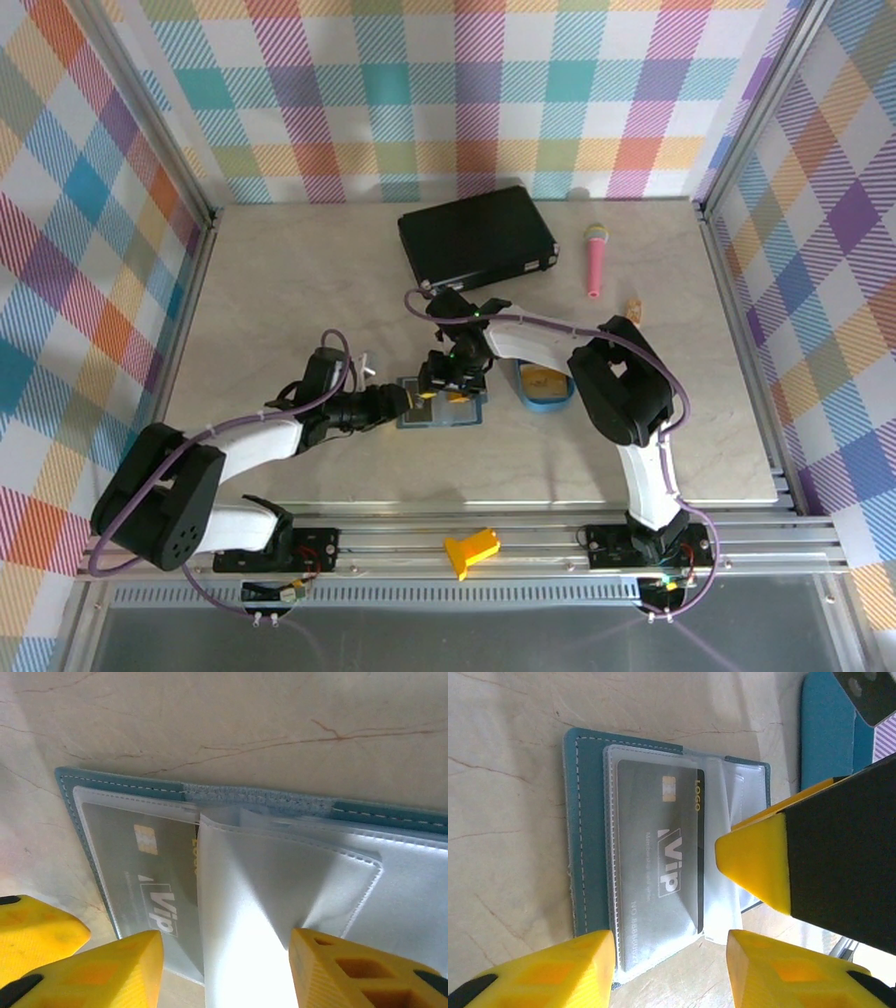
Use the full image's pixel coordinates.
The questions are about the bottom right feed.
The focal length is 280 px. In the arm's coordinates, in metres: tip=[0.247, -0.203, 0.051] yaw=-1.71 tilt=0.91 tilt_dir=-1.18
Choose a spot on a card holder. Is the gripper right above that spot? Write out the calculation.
Card holder: pixel (584, 812)
Where the gripper would land: (625, 928)
Gap right in the picture ≈ -0.016 m
Gap up in the picture ≈ 0.045 m
Picture right, in the arm's axes = (cos(yaw), sin(yaw)) = (cos(-1.71), sin(-1.71)) = (-0.139, -0.990)
Picture up, in the arm's axes = (-sin(yaw), cos(yaw)) = (0.990, -0.139)
Move = gap right · picture right + gap up · picture up = -0.016 · (-0.139, -0.990) + 0.045 · (0.990, -0.139) = (0.047, 0.010) m
Goal = tip + move = (0.247, -0.203) + (0.047, 0.010) = (0.294, -0.193) m
Distance to move = √(0.047² + 0.010²) = 0.048 m
Lined up (within 0.02 m)? 0.048 ≥ 0.02, so no
